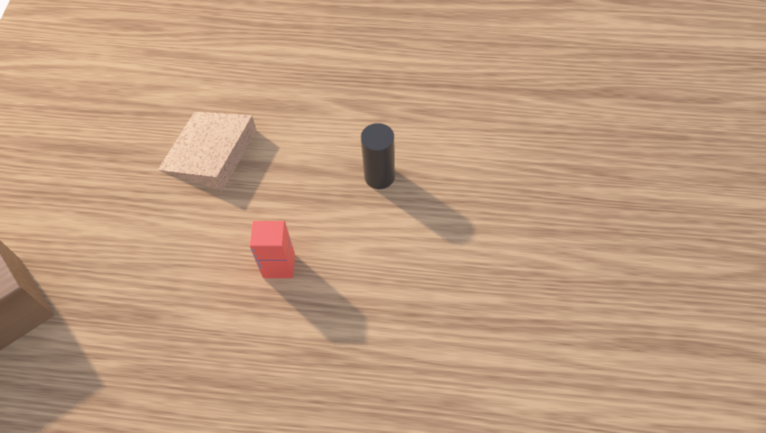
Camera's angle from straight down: 29 deg
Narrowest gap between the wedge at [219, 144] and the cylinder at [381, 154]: 115 mm
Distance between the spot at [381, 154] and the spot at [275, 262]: 125 mm
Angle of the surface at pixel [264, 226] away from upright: 90 deg
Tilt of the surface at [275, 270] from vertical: 0 deg
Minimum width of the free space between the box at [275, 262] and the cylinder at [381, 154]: 93 mm
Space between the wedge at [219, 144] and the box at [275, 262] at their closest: 79 mm
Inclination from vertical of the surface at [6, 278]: 90 deg
